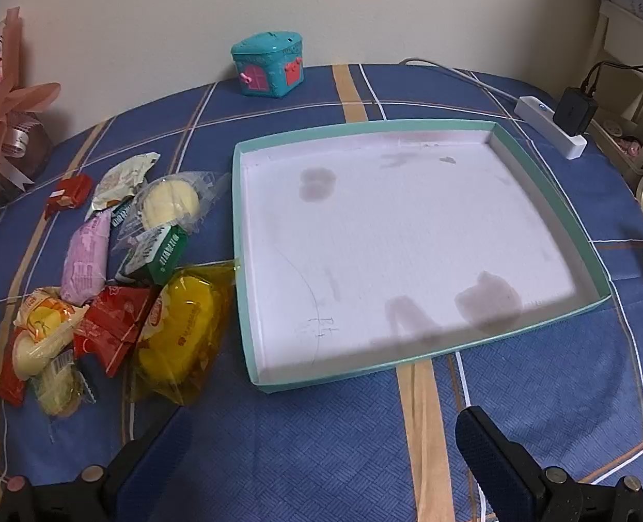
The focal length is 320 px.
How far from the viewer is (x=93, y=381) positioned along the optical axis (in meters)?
0.196

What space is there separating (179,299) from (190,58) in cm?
45.6

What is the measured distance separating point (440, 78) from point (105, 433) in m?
0.615

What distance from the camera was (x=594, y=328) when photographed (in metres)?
0.197

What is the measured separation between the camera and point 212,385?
194 mm

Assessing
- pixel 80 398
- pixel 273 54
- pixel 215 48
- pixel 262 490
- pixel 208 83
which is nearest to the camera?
pixel 262 490

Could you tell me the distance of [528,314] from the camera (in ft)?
0.685

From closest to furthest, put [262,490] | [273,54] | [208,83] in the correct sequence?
[262,490] → [273,54] → [208,83]

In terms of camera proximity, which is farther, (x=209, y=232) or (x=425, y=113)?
(x=425, y=113)

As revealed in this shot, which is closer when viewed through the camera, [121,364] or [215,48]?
[121,364]

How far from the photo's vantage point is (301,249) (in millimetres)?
250

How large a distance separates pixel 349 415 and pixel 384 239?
0.451 ft

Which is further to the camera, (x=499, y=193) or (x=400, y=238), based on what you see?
(x=499, y=193)

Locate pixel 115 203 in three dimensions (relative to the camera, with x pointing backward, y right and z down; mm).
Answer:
(-271, -207, -67)

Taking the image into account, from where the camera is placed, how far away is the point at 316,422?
17.8 cm

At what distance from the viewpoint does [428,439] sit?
0.168 meters

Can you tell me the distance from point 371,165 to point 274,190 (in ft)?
0.318

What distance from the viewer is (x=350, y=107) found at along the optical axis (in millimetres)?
369

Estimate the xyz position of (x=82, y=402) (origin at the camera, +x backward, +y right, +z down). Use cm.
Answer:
(-18.5, -19.8, 10.6)

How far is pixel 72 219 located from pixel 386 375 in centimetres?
40.0

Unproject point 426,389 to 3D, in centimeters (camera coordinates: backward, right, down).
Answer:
(-18.6, 6.9, 8.2)

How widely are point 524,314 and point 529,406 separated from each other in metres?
0.072

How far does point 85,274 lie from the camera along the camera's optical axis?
0.733 ft
